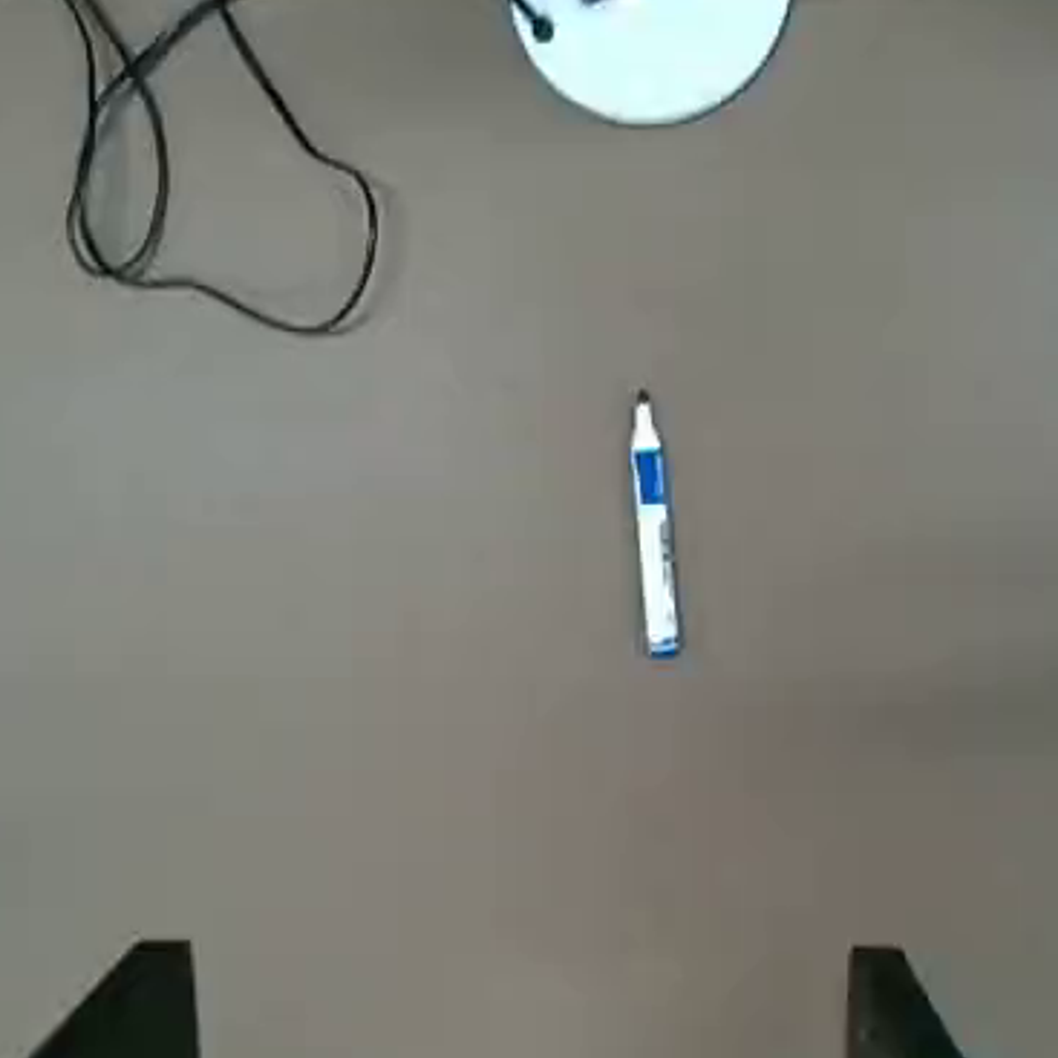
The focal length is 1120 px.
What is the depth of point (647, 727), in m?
0.596
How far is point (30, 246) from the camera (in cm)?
58.7
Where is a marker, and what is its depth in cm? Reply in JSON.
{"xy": [650, 456], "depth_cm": 57.0}
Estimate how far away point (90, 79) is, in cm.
57.4
